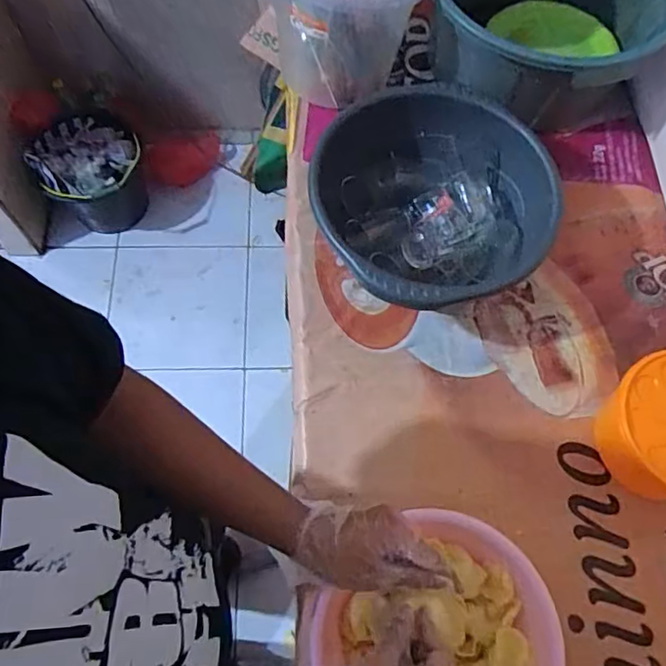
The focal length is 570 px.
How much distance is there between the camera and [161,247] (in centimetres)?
174.8

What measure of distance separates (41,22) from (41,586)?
1787mm

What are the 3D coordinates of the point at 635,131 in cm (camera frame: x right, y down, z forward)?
(55.1, -36.6, 104.4)

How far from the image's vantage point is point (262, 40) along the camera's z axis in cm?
120.9

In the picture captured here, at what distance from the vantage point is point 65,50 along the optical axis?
1.647 metres

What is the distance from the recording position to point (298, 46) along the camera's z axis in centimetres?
121.6

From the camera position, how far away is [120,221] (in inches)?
68.50

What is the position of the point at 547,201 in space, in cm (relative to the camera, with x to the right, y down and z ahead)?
(31.1, -19.0, 83.1)

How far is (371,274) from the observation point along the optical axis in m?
0.733

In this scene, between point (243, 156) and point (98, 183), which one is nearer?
point (98, 183)

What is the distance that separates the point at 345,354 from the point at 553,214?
0.361m

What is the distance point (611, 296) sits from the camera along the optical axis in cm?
92.8

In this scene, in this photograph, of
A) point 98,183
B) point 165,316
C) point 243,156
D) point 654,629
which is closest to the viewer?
point 654,629

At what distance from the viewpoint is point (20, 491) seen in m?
0.267

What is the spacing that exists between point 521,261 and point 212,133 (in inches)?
51.57

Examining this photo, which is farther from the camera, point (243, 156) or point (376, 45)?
point (243, 156)

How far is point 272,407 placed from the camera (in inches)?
66.00

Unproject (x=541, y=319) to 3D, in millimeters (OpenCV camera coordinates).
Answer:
(327, -21, 901)

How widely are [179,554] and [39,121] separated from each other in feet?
4.699

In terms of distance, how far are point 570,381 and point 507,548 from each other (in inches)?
11.73

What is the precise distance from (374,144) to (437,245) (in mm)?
210

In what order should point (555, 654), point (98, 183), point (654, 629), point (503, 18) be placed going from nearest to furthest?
point (555, 654), point (654, 629), point (503, 18), point (98, 183)

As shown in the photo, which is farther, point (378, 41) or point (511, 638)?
point (378, 41)
